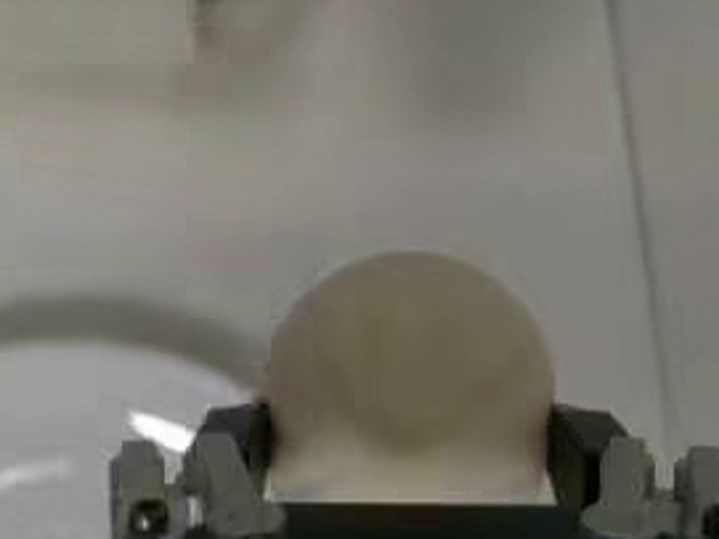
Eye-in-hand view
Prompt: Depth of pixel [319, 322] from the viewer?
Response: From the lens, pixel [319, 322] is about 21.8 cm away.

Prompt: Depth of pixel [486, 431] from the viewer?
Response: From the lens, pixel [486, 431] is about 21.4 cm away.

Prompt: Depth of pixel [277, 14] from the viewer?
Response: From the lens, pixel [277, 14] is about 46.3 cm away.

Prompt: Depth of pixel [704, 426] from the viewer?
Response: From the lens, pixel [704, 426] is about 45.3 cm away.

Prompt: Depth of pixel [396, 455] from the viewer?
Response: From the lens, pixel [396, 455] is about 21.2 cm away.

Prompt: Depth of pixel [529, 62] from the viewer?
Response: From the lens, pixel [529, 62] is about 48.7 cm away.

